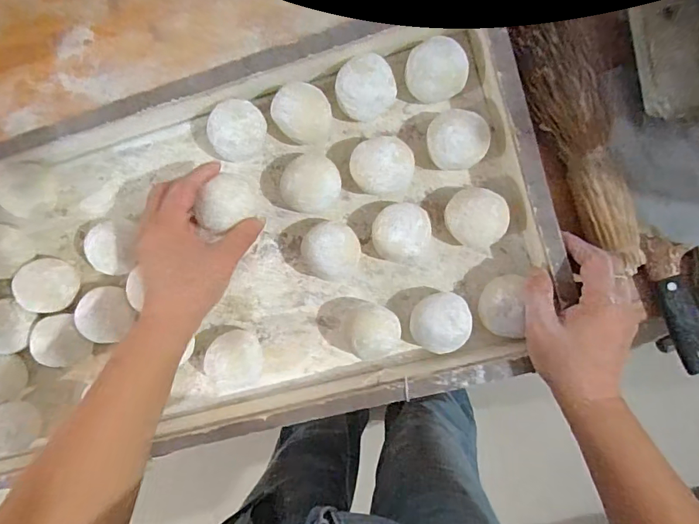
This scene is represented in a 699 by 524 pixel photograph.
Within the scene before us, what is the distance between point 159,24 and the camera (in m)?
0.480

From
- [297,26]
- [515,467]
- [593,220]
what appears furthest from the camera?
[515,467]

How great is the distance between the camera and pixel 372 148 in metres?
0.406

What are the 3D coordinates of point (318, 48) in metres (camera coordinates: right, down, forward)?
(-0.026, -0.183, 0.399)

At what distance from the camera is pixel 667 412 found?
3.417 ft

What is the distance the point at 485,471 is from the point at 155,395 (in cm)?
114.8

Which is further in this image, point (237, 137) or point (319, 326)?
point (319, 326)

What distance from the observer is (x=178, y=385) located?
47.8 cm

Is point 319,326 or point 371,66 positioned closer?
point 371,66

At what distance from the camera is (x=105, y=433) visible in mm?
310

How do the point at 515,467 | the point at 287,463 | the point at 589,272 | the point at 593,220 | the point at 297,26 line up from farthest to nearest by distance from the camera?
1. the point at 515,467
2. the point at 287,463
3. the point at 297,26
4. the point at 593,220
5. the point at 589,272

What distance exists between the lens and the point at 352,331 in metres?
0.418

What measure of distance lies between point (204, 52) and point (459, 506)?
0.564 meters

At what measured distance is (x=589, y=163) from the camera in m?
0.407

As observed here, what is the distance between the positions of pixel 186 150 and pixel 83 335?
0.684 feet

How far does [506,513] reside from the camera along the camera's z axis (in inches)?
47.71

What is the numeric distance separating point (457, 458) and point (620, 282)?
1.234 feet

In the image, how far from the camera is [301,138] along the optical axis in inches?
16.69

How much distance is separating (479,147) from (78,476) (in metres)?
0.385

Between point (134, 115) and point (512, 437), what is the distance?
118.3cm

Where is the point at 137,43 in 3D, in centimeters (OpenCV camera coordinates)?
(-21.9, -22.6, 47.9)

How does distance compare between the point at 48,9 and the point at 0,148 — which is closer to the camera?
the point at 0,148

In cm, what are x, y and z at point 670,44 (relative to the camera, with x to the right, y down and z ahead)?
(26.9, -18.2, 38.9)
